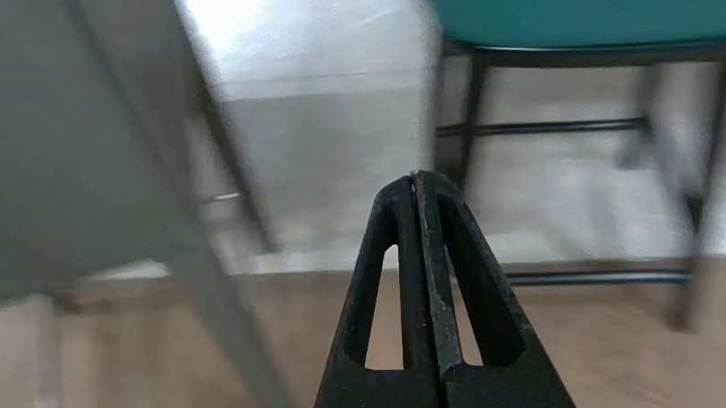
Q1. The spot at pixel (x=656, y=237) is how far from the camera (cm)?
A1. approx. 104.2 centimeters

Q2. Could you check if the spot at pixel (x=520, y=213) is closer to the camera than 200 centimeters?
A2. yes

Q3. Do you think the spot at pixel (x=272, y=277) or the spot at pixel (x=311, y=19) is closer to the camera?
A3. the spot at pixel (x=272, y=277)

Q4. For the spot at pixel (x=96, y=61) and the spot at pixel (x=651, y=280), which is farther from the camera?
A4. the spot at pixel (x=651, y=280)

Q5. Tell me the distance from the camera to the spot at pixel (x=627, y=136). Measure in cm.
A5. approx. 122.1 centimeters

